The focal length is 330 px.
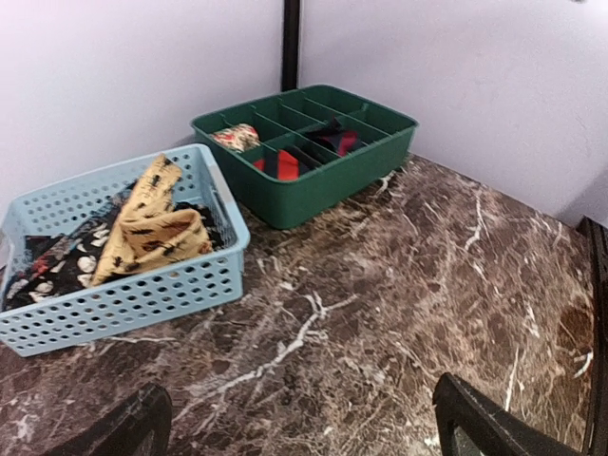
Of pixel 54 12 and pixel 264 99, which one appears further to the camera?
pixel 264 99

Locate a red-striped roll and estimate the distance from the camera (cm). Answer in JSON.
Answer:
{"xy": [280, 162], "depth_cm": 38.9}

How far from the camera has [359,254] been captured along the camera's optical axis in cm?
38.8

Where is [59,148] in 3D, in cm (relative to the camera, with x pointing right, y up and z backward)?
(-34.8, 11.9, -38.3)

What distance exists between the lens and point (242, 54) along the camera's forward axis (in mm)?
606

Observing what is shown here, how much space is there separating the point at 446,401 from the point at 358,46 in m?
0.697

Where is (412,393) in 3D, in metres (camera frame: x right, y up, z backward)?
(0.106, -0.150, -0.258)

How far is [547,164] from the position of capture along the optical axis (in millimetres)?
487

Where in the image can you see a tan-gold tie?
(152, 228)

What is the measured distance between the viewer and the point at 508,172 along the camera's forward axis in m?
0.548

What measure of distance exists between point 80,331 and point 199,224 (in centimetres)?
16.5

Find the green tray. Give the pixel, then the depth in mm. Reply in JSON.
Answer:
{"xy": [323, 185], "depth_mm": 395}

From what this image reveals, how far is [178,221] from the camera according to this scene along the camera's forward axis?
27.5 centimetres

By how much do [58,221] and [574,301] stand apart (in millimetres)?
725

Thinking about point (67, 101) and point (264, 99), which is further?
point (264, 99)

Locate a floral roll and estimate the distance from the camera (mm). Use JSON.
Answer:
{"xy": [236, 137], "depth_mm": 439}

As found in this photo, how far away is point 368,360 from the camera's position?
286 mm

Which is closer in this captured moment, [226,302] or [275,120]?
[226,302]

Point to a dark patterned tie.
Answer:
(48, 270)

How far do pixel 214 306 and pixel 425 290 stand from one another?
234 millimetres

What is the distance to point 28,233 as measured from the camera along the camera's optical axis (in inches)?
13.78

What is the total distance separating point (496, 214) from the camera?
0.461m
